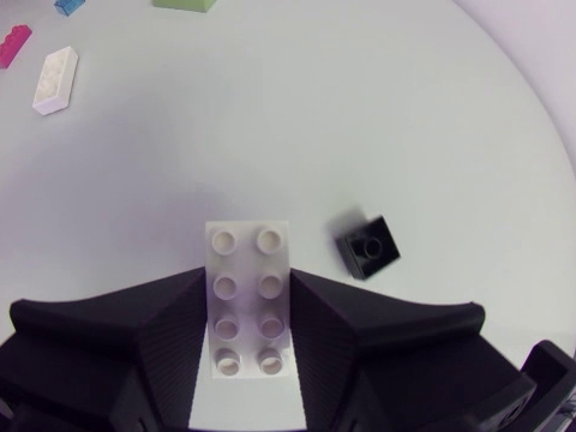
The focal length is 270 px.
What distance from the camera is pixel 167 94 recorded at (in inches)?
7.29

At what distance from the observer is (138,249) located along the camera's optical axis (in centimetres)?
16.7

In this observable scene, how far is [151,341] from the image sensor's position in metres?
0.046

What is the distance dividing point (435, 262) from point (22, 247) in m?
0.347

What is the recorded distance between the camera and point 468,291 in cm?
20.3

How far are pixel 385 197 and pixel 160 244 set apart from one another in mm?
167

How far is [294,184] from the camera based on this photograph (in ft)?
0.623

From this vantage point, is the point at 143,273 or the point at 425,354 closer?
the point at 425,354

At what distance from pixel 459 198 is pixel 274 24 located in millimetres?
232

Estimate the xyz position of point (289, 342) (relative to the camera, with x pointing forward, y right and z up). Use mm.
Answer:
(103, 2, -52)

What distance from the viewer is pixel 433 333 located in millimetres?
44

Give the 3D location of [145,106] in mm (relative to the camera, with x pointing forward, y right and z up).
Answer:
(181, -110, 86)

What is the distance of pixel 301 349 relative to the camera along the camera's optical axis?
0.280 ft

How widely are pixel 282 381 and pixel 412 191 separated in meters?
0.173

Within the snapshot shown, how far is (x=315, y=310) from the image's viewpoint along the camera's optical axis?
0.239 feet

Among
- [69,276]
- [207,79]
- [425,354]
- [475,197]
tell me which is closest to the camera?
[425,354]

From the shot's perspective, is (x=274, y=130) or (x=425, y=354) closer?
(x=425, y=354)

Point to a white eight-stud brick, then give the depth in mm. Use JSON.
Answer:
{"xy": [249, 300], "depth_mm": 103}
